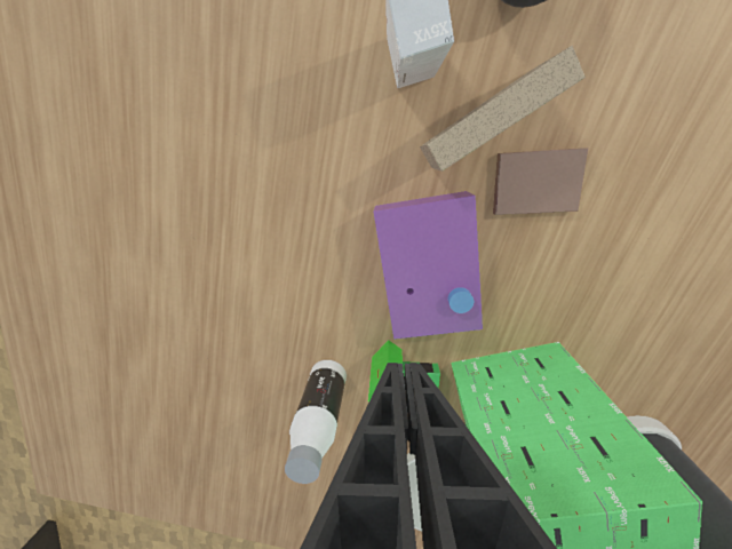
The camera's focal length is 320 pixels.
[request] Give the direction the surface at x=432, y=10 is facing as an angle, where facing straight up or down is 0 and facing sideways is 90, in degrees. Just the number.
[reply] 0
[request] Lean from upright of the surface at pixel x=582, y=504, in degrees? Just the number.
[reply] 0
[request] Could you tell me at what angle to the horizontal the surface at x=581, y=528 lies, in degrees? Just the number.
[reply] 0
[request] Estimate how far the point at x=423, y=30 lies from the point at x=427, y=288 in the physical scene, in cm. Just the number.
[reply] 20
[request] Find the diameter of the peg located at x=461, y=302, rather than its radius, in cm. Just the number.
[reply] 2
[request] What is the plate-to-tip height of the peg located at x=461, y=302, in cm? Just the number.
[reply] 1
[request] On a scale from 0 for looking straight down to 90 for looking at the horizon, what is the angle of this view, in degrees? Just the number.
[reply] 21
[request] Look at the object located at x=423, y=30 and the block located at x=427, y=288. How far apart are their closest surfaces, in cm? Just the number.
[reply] 10
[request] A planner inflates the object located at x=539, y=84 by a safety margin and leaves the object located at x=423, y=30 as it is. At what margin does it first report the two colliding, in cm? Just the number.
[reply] 4
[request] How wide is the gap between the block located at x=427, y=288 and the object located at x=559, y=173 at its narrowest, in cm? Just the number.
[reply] 2
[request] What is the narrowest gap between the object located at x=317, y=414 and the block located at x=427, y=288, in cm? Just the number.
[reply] 9
